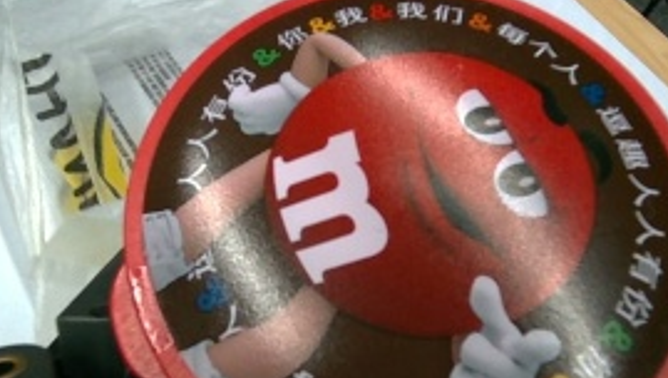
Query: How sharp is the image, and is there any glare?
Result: Slightly blurry, with some glare on the shiny surface.
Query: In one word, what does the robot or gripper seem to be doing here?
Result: Unclear
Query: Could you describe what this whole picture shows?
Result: A round item with a red rim fills most of the view, printed with a red M&M's character wearing white gloves, with Chinese writing and colourful ampersands around it on a dark brown background. To the left is a crinkled clear plastic bag or wrapper with yellow and black printing, and some black parts show at the lower left. A bit of wooden surface is visible at the upper right.
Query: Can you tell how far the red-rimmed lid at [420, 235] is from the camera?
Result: 0.066 meters
